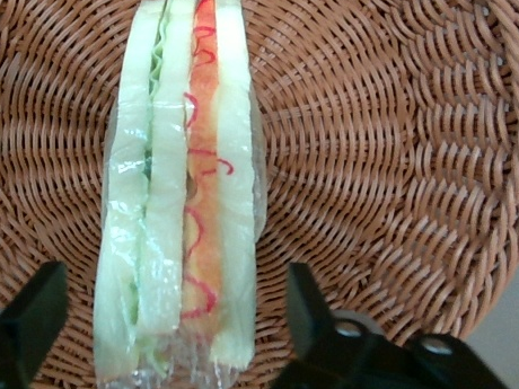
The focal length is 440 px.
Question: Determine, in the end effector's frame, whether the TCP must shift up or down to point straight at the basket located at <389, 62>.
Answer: up

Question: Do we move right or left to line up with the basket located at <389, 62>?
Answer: right

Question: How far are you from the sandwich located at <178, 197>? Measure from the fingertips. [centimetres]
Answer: 4.0

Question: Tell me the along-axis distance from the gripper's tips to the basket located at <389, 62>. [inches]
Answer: 2.5

